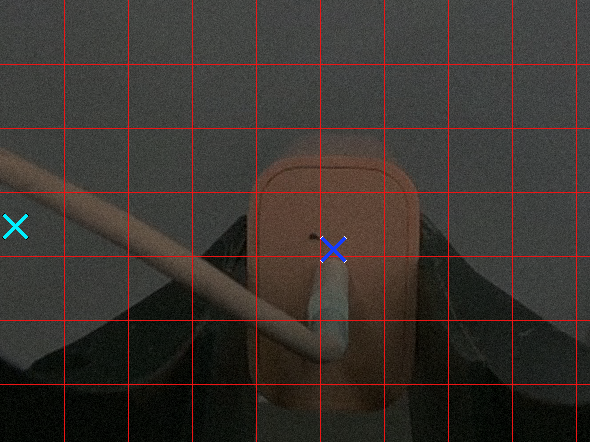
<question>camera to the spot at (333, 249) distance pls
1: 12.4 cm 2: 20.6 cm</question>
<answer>1</answer>
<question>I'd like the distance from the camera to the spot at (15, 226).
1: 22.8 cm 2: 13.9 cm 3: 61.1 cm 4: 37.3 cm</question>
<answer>3</answer>
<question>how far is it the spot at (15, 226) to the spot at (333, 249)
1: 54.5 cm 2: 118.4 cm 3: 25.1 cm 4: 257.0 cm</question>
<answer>1</answer>
